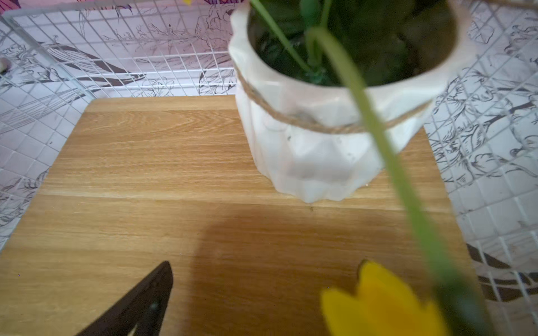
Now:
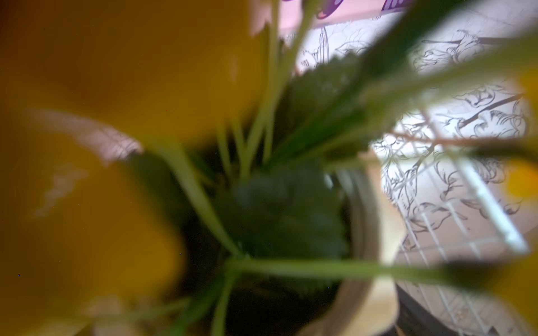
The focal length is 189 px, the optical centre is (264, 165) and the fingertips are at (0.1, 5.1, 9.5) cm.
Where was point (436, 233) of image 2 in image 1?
[497, 181]
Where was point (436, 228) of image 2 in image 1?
[497, 176]
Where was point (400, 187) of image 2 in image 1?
[465, 136]
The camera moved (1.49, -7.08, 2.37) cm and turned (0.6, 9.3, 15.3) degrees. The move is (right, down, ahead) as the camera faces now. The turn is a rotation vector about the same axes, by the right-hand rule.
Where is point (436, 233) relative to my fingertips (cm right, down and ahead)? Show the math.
Match in image 1: (497, 181)
Lens distortion: small
Corrected for the turn = (497, 181) rotated by (-0.6, -9.3, -15.3) degrees = (429, 132)
Parallax in y = 132 - 233 = -101 px
Pixels from centre = 132 - 165 = -33 px
Depth = (focal length * move down - pixels from centre * move ahead) / parallax = (189 * (-7.08) - (-33) * 2.37) / (-101) = (-1338.12 - (-78.21)) / (-101) = -1259.91 / (-101) = 12.5 cm
Right of the camera ~ 11.4 cm
Down from the camera ~ 4.3 cm
Offset = (right, down, depth) - fingertips = (11.4, 4.3, 12.5) - (0.1, 5.1, 9.5) = (11.3, -0.8, 3.0) cm
Would closing now pinch that exact spot? no
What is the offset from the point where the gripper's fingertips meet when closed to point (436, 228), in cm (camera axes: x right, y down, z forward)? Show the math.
Match in image 1: (497, 176)
Lens distortion: small
Corrected for the turn = (497, 176) rotated by (-0.6, -9.3, -15.3) degrees = (428, 128)
Parallax in y = 128 - 228 = -100 px
Pixels from centre = 128 - 165 = -37 px
Depth = (focal length * move down - pixels from centre * move ahead) / parallax = (189 * (-7.08) - (-37) * 2.37) / (-100) = (-1338.12 - (-87.69)) / (-100) = -1250.43 / (-100) = 12.5 cm
Right of the camera ~ 11.4 cm
Down from the camera ~ 3.9 cm
Offset = (right, down, depth) - fingertips = (11.4, 3.9, 12.5) - (0.1, 5.1, 9.5) = (11.3, -1.2, 3.0) cm
Would closing now pinch that exact spot? no
